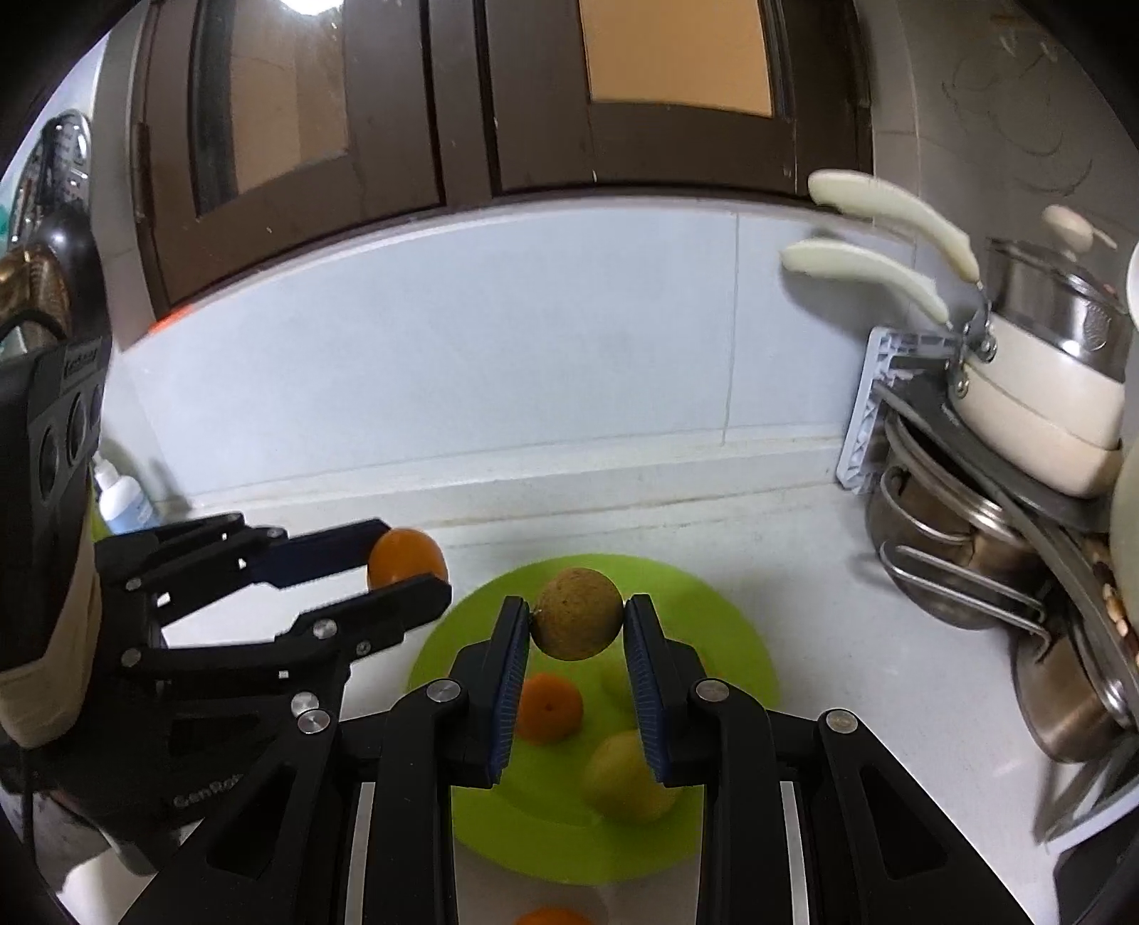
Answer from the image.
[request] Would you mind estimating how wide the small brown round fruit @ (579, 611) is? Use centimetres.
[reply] Close to 2.4cm.
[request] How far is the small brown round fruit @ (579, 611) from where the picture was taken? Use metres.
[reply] It's roughly 0.111m from the lens.
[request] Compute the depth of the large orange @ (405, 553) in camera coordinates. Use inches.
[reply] Looks like 5.7in.
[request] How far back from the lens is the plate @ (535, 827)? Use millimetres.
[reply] Close to 171mm.
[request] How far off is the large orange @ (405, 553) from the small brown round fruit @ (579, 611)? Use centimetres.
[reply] ~6.9cm
